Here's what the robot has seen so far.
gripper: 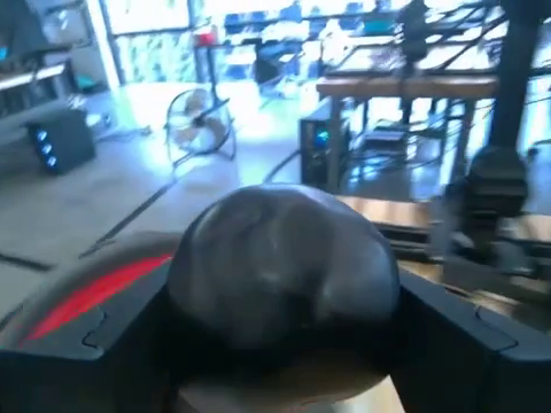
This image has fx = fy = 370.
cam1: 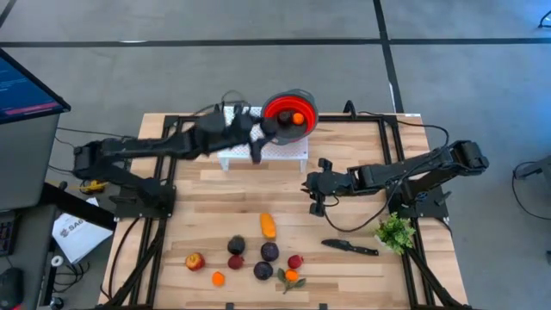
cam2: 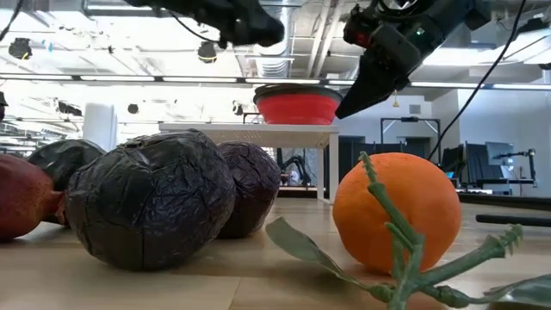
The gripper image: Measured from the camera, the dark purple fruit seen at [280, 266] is 7 centimetres away.
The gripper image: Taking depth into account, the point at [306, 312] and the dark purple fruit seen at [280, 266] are 1 centimetre apart.
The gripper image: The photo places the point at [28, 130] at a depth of 304 centimetres.
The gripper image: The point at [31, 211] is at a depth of 264 centimetres.
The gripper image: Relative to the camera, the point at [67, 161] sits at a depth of 321 centimetres.
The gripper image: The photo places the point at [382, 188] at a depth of 232 centimetres.
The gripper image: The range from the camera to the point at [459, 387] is 7 centimetres.
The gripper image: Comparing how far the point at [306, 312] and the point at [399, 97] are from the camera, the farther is the point at [399, 97].
